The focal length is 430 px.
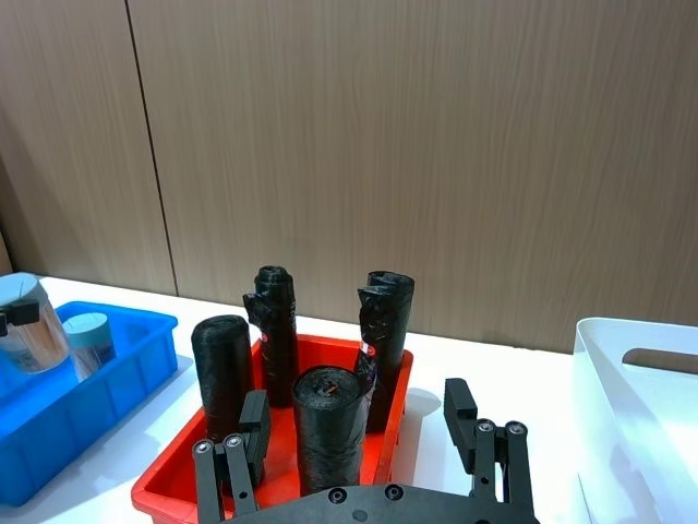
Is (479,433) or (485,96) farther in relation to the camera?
(485,96)

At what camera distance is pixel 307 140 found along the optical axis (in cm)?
59.1

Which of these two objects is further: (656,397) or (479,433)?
(656,397)

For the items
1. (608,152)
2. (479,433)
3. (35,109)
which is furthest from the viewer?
(35,109)

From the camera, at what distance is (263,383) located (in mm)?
483

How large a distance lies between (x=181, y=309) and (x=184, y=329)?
0.069 meters

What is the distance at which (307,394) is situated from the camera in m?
0.262

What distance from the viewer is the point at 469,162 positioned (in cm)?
53.5

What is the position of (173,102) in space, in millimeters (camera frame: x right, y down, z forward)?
(-256, -238, 633)

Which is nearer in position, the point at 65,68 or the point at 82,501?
the point at 82,501

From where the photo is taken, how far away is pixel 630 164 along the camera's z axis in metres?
0.481

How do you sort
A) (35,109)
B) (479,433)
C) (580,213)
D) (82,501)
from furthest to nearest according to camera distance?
(35,109) → (580,213) → (82,501) → (479,433)

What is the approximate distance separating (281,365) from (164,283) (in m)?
0.400

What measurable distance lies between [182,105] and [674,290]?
70.1cm

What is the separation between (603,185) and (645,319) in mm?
183

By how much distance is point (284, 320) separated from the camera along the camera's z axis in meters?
0.447

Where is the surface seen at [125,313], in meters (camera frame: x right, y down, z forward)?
(-0.287, 0.067, 0.555)

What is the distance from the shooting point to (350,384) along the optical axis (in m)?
0.269

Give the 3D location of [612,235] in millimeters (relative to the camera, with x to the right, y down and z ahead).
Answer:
(320, -33, 513)

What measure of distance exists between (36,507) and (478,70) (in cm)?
62.2

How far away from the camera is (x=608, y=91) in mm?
464

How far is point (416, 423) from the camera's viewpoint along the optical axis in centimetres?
46.8

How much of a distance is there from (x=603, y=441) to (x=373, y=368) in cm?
19.8
